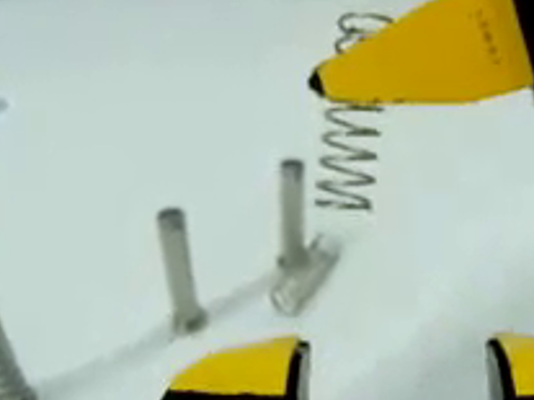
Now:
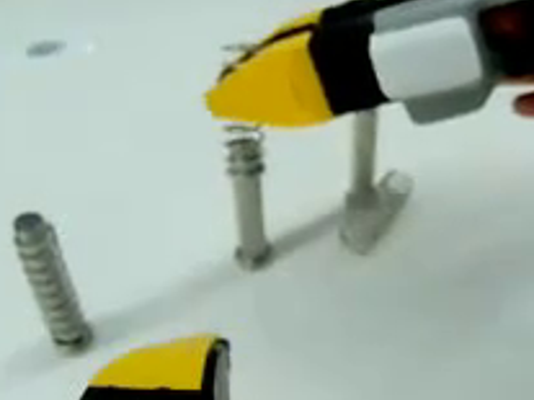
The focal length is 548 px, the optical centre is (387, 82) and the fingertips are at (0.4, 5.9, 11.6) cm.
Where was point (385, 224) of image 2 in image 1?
[315, 286]
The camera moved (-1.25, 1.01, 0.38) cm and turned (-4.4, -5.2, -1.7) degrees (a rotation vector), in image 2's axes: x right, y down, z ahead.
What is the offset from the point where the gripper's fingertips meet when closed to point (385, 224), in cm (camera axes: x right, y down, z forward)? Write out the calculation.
In image 1: (315, 286)
Lens distortion: too large to triangulate
Estimated depth ≈ 25.5 cm
Right of the camera ≈ -0.1 cm
Down from the camera ≈ 6.8 cm
From the fingertips = (right, down, depth) - fingertips = (-0.1, 6.8, 25.5) - (0.4, 5.9, 11.6) = (-0.5, 0.9, 13.9) cm
Between the fingers? no
